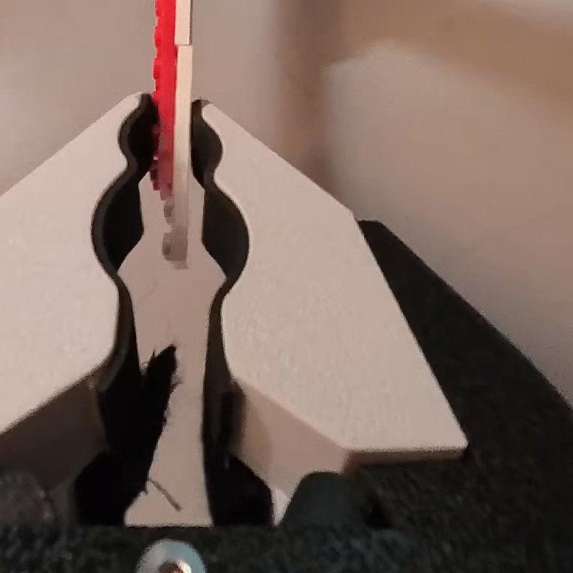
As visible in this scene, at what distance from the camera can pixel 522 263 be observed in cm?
13.6

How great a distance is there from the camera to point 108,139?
0.11 m

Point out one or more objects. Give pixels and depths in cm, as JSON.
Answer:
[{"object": "grey table", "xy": [531, 146], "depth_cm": 13.5}]

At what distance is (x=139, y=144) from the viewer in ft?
0.39

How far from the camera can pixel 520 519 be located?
0.227ft

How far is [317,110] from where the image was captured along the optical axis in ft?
0.53

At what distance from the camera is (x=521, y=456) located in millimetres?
74
